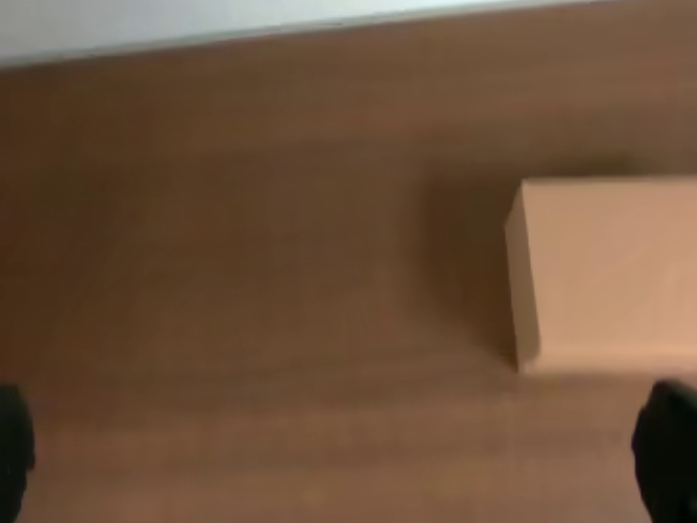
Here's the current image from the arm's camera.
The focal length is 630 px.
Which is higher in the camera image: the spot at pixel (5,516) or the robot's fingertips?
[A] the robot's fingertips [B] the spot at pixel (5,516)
A
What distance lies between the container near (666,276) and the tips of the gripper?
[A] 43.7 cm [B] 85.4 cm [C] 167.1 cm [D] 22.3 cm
A
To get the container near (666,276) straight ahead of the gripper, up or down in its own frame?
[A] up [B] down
B
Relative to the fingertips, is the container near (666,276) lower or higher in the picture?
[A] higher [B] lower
A
